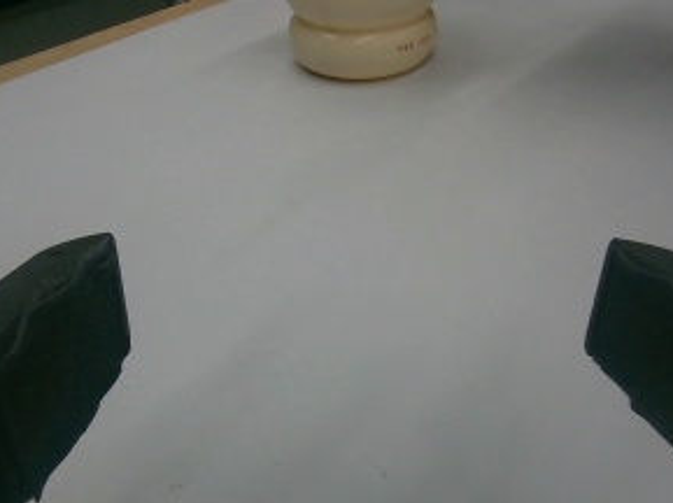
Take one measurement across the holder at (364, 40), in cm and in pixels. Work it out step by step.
Actual size ≈ 9.5 cm
Edges: (292, 40), (434, 40)
Size in the image = 434 - 292 = 142 px
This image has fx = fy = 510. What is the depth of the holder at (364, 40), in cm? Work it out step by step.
Depth = focal length × actual size / size in the image = 510 × 9.5 / 142 = 34.1 cm
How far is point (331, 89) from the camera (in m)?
0.337
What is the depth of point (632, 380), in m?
0.078
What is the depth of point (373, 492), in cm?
14.8
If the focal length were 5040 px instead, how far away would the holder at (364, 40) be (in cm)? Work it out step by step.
Depth = focal length × actual size / size in the image = 5040 × 9.5 / 142 = 337.2 cm
